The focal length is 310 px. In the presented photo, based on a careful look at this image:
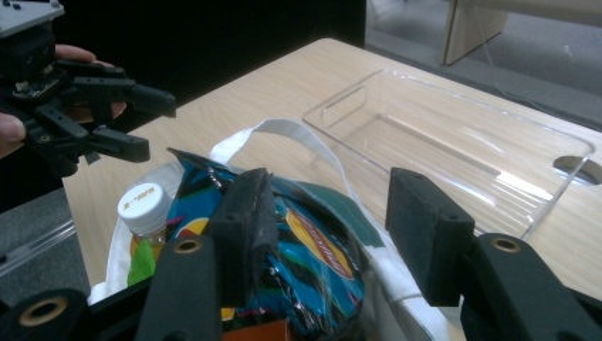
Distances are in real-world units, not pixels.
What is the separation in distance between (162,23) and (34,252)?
3.335 ft

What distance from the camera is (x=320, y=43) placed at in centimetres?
69.4

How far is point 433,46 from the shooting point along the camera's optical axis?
6.201 ft

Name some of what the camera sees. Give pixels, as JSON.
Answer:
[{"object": "blue chip bag", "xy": [313, 249]}]

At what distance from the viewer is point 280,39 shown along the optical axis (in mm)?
1496

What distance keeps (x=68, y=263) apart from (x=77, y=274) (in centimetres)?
7.8

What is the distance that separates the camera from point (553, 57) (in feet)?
5.407

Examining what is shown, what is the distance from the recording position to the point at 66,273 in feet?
3.646

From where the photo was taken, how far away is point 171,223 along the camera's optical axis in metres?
0.187

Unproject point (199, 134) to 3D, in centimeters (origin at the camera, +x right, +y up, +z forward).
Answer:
(-17.0, 6.4, 52.0)

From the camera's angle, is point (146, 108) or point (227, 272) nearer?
point (227, 272)

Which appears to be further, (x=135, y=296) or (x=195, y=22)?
(x=195, y=22)

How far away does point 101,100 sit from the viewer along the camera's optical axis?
281 mm

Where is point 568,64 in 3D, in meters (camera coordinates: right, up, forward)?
(1.387, 0.557, 1.584)

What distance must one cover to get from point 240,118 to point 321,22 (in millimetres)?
1221

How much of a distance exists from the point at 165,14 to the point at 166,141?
0.890 meters

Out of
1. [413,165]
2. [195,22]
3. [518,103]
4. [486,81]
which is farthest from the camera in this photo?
[486,81]

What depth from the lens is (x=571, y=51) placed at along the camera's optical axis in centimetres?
166.0
